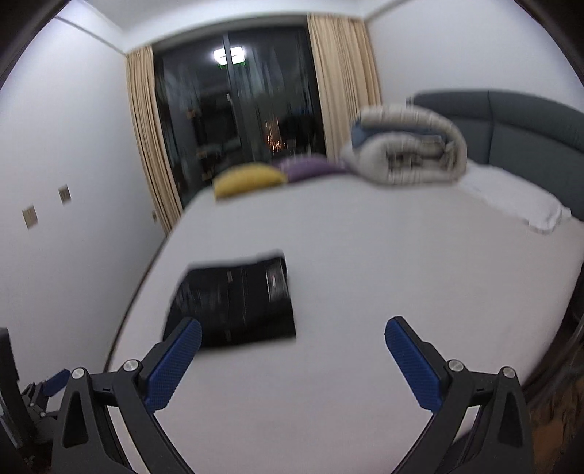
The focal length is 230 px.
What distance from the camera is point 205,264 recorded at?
58.6 cm

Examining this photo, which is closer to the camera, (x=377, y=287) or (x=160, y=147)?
(x=377, y=287)

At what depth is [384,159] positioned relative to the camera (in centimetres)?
92.5

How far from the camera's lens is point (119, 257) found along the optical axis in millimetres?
1362

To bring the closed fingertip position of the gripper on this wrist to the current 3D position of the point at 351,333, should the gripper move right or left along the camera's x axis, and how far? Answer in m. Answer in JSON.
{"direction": "right", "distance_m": 0.097}

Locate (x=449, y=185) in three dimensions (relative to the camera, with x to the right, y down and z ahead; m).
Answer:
(0.849, -0.359, 0.953)

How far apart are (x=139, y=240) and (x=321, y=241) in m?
1.805

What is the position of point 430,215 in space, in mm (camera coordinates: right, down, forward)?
(490, -129, 679)

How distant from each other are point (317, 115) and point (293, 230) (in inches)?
94.66

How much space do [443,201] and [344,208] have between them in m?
0.441

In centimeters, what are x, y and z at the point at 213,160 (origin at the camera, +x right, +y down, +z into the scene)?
(-107.7, -126.4, 279.5)

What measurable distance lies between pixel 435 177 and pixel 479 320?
2.929ft

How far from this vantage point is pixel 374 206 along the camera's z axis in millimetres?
794

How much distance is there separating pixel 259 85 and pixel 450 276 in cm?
297.8

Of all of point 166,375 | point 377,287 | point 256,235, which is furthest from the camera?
point 256,235

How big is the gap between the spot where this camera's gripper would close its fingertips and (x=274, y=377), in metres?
0.224

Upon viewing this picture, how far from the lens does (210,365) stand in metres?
0.323

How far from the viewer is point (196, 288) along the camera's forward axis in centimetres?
46.1

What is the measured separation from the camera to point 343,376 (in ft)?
0.919

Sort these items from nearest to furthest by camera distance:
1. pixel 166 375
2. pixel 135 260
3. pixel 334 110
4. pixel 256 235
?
1. pixel 166 375
2. pixel 256 235
3. pixel 135 260
4. pixel 334 110

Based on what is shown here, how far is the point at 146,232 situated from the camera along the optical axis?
1.838 metres

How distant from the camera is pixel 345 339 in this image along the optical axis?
0.337 m

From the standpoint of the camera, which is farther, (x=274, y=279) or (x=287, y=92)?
(x=287, y=92)

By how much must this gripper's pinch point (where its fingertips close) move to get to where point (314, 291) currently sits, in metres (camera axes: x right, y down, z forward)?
(0.045, 0.043, 0.319)

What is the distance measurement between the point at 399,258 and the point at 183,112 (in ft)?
10.141

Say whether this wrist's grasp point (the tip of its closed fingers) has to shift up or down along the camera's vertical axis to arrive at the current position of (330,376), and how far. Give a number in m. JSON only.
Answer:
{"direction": "down", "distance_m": 0.141}

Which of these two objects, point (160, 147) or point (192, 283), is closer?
point (192, 283)
